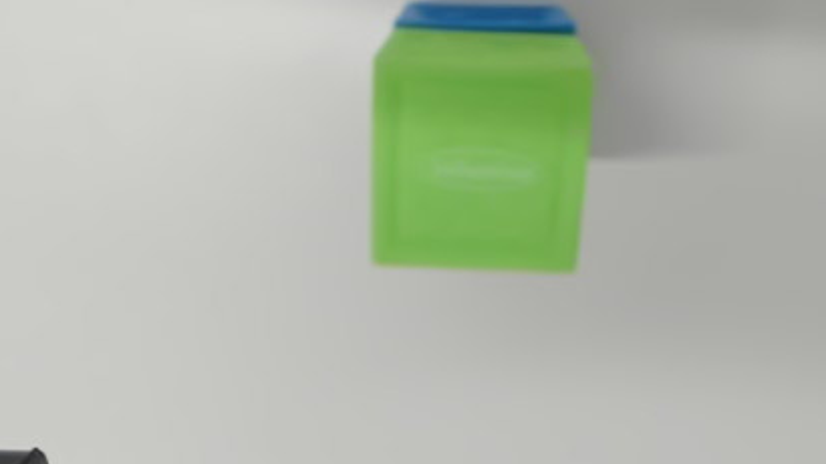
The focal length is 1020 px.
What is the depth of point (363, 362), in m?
0.385
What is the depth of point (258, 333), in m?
0.383
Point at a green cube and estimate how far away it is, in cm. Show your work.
Pixel: (484, 87)
Edge pixels: (375, 132), (588, 140)
Size in the image = sqrt((588 - 375)^2 + (140 - 132)^2) = 213 px
Real size ≈ 5.3 cm
Depth = focal length * real size / size in the image = 1020 * 5.3 / 213 = 25.4 cm
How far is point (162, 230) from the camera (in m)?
0.372
